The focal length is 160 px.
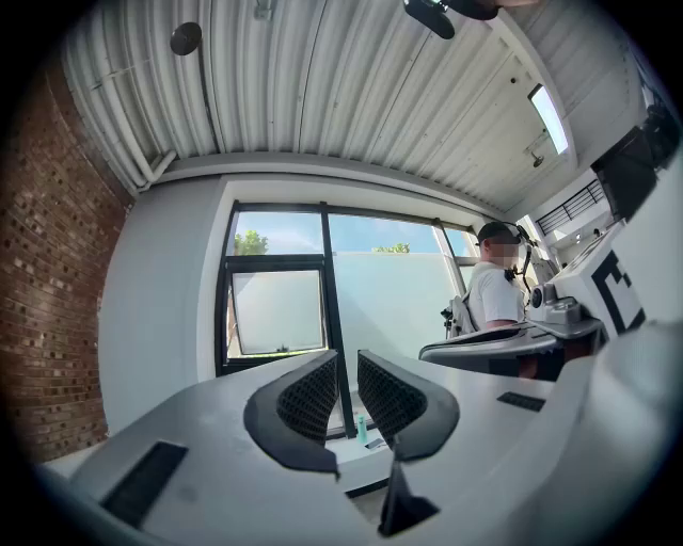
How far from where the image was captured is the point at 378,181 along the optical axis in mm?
1612

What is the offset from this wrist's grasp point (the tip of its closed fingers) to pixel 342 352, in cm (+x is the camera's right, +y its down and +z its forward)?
(-2.7, 57.4, 105.9)

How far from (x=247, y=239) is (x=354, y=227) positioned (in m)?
1.142

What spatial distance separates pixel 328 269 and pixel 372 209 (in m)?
1.035

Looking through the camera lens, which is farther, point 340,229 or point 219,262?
point 340,229

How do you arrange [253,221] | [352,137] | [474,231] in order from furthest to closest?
[474,231] > [253,221] > [352,137]

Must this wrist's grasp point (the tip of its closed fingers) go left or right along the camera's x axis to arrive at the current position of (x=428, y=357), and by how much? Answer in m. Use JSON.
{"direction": "right", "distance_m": 0.061}

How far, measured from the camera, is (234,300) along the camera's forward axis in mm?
1266

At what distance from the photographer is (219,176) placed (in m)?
1.183

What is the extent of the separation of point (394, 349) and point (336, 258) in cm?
103.6

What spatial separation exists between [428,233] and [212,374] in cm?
280.5

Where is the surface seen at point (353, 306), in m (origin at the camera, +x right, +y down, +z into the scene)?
(0.085, 0.319, 1.443)

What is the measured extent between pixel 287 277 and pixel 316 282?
0.271m

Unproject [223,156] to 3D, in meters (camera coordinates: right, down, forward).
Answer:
(-1.154, -1.107, 1.122)

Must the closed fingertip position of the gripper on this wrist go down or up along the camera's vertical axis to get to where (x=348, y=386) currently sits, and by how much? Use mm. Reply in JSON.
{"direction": "down", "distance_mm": 838}

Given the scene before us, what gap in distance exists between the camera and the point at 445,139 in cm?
128.1

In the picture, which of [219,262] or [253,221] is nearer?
[219,262]

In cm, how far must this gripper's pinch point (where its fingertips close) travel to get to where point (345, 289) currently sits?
137.7

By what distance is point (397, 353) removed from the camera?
138.4cm

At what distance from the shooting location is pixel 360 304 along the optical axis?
1.467 metres

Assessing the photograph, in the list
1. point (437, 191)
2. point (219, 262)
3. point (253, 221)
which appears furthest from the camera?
point (437, 191)

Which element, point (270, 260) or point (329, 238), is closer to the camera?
point (270, 260)

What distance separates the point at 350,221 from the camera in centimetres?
179.9

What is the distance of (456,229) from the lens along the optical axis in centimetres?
231.7

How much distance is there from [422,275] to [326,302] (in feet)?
3.917

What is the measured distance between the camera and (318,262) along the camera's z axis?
140.6 centimetres

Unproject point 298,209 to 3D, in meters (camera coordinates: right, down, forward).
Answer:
(-0.501, -0.677, 1.649)
